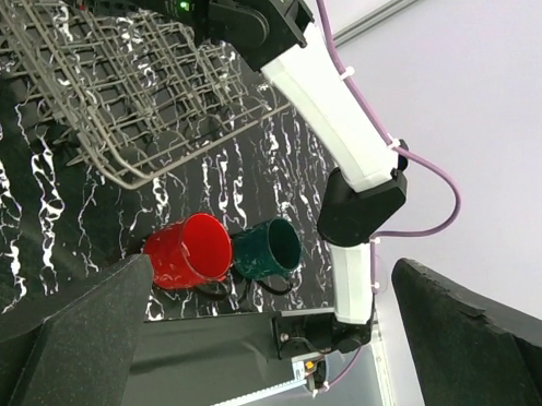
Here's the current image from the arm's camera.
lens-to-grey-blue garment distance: not in this picture
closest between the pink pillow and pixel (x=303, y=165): not found
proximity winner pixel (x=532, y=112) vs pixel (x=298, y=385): pixel (x=298, y=385)
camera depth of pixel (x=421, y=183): 39.7 inches
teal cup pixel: (x=268, y=249)
